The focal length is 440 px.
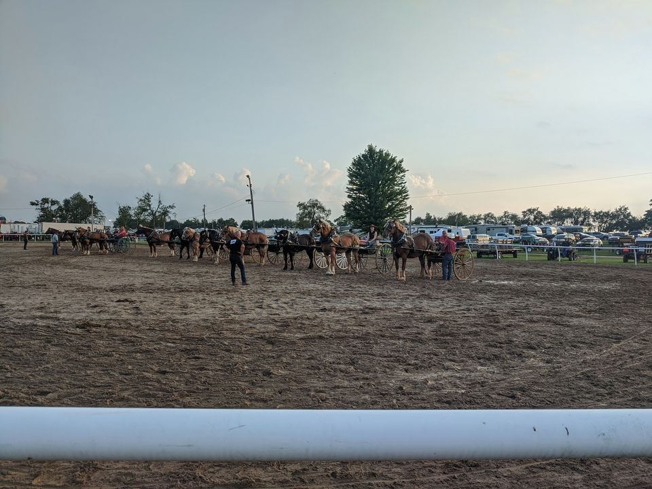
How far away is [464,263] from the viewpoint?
16.4 metres

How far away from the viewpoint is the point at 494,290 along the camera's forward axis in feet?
44.3

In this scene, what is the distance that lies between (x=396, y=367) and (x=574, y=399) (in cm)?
202

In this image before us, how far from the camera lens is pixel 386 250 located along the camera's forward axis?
66.4 feet

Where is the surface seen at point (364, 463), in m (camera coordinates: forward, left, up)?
(3.48, -0.30, -1.71)

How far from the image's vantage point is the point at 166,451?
1002mm

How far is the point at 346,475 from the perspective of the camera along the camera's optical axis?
10.8ft

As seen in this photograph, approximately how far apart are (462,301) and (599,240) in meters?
39.2

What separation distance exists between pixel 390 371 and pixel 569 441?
462 centimetres

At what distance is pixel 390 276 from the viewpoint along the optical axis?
1781 centimetres

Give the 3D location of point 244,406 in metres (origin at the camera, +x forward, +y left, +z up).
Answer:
(4.36, 0.80, -1.59)

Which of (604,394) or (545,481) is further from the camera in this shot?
(604,394)

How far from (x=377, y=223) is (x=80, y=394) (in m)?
54.0

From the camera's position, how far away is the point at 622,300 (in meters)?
11.5

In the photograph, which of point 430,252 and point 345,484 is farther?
point 430,252

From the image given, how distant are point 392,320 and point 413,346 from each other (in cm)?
206

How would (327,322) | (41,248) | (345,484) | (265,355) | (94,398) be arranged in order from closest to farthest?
1. (345,484)
2. (94,398)
3. (265,355)
4. (327,322)
5. (41,248)

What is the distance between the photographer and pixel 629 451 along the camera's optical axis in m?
1.06

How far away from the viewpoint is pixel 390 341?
7062 millimetres

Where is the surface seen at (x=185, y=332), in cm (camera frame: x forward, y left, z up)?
(764, 242, -151)

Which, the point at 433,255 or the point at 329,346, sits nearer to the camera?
the point at 329,346

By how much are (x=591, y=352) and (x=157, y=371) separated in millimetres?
6034

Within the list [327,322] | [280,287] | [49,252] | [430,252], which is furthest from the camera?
[49,252]
